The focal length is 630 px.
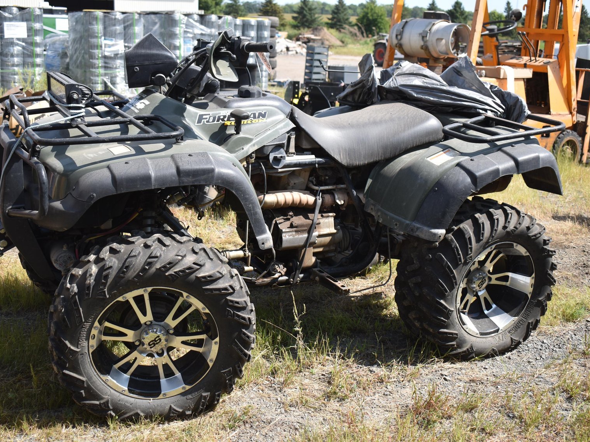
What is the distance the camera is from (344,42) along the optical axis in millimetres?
52916

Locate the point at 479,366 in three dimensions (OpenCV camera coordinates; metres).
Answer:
(1.18, 0.93, 4.06)

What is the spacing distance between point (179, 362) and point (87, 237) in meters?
0.88

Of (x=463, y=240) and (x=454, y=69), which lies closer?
(x=463, y=240)

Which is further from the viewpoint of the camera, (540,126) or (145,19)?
(145,19)

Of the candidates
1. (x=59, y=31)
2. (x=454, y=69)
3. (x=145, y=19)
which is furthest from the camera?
(x=59, y=31)

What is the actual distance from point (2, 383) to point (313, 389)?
179 cm

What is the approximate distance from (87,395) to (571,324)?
345 centimetres

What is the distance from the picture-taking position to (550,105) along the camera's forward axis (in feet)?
31.8

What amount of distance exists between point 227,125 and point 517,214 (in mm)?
1929

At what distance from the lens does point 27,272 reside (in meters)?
4.32

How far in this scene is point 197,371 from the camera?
3386mm

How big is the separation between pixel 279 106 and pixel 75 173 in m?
1.37

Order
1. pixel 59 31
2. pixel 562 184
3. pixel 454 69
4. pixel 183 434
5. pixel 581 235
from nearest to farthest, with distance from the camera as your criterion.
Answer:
pixel 183 434
pixel 454 69
pixel 581 235
pixel 562 184
pixel 59 31

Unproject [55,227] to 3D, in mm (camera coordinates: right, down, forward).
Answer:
(-1189, 33, 3107)

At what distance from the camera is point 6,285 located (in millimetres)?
4800

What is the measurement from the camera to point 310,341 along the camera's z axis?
4191 millimetres

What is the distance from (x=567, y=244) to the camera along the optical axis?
21.2ft

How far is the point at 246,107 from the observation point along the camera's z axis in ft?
12.4

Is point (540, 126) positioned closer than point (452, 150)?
No

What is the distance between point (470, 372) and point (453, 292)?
537 millimetres

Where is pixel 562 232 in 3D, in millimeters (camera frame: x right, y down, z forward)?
(2876, 121, 6831)

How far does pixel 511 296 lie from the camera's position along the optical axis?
170 inches
